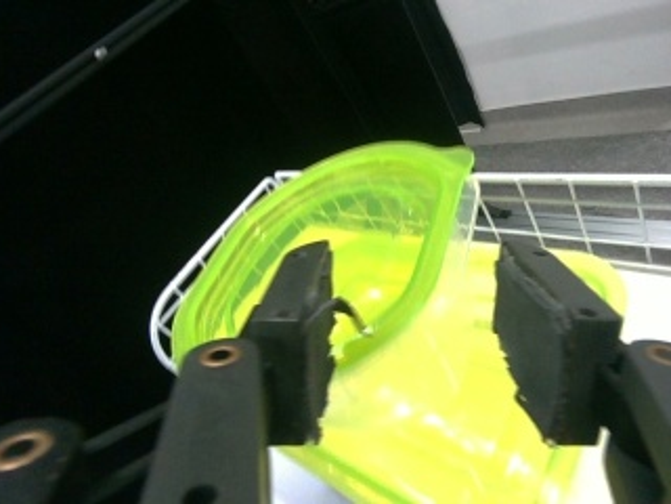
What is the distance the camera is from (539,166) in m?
1.566

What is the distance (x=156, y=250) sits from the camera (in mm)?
1170

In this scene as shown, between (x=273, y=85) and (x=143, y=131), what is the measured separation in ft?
1.237

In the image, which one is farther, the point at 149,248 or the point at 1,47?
the point at 149,248

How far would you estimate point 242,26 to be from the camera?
3.937 ft

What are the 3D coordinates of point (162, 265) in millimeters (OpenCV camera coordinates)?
(-429, 34, 1185)

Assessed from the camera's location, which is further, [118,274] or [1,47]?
[118,274]

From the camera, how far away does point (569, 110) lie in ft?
5.346

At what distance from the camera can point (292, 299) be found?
0.273 feet

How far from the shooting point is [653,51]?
4.322 feet

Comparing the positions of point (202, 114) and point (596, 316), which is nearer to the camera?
point (596, 316)

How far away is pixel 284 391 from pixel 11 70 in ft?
3.698

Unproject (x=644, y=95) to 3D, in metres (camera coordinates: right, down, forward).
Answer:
(1.040, -0.527, 1.434)

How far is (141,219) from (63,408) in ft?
1.525

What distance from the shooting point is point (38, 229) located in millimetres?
1009

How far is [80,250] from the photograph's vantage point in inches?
42.01

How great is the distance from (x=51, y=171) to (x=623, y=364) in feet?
3.761
